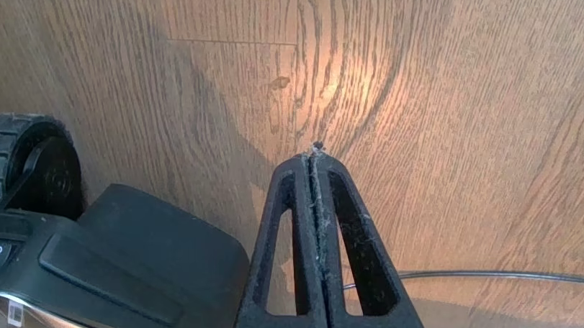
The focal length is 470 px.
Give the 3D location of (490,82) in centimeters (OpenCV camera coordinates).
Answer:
(17.3, -7.0, 41.6)

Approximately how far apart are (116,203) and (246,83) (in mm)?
183

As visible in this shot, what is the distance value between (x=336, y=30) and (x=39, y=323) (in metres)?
0.331

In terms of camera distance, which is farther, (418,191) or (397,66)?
(418,191)

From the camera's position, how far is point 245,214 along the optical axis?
1.823ft

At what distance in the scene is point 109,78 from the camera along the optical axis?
0.464 meters

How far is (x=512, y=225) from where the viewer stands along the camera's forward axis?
50.9cm

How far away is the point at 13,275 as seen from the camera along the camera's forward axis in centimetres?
31.3

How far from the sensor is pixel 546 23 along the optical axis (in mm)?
381

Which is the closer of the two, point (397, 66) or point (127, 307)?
point (127, 307)

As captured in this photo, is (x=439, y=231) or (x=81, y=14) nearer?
(x=81, y=14)

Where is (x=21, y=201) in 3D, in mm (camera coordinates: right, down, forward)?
(-255, 36, 423)

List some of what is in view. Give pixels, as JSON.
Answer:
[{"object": "thin black cable", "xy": [529, 277]}]

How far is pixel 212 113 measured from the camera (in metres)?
0.475

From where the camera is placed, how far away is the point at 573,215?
1.611 feet

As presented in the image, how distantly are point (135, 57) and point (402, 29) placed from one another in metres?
0.249

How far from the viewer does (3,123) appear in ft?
1.438

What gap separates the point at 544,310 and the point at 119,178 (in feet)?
1.817
